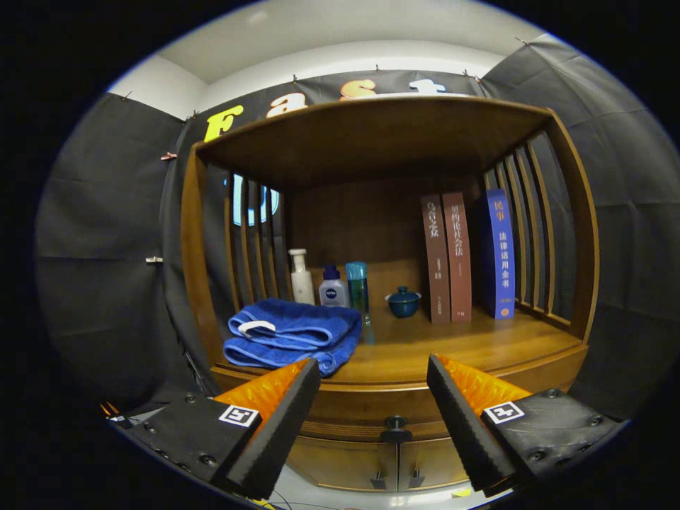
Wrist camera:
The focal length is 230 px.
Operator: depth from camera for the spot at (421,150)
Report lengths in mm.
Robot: 374 mm.
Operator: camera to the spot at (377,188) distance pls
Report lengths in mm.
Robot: 559 mm.
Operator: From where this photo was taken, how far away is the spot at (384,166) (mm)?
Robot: 464 mm.
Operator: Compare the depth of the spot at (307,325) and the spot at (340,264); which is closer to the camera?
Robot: The spot at (307,325).
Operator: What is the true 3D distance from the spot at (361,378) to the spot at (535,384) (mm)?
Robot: 221 mm.
